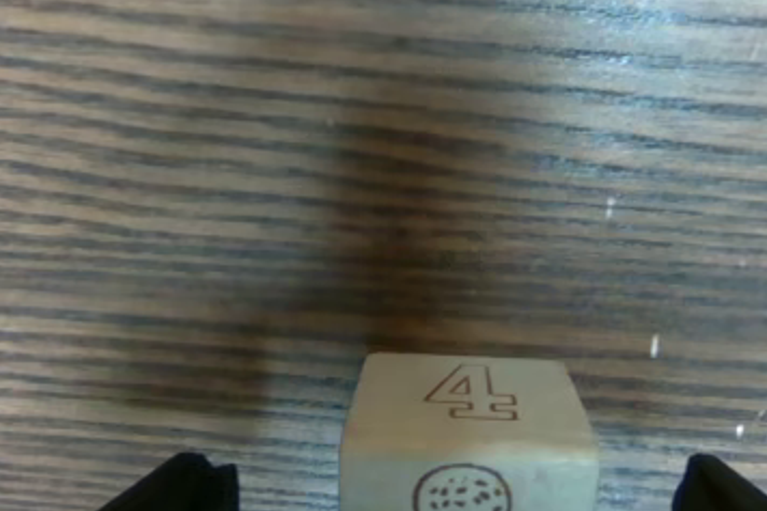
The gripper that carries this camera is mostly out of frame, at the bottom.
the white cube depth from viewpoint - 3 inches
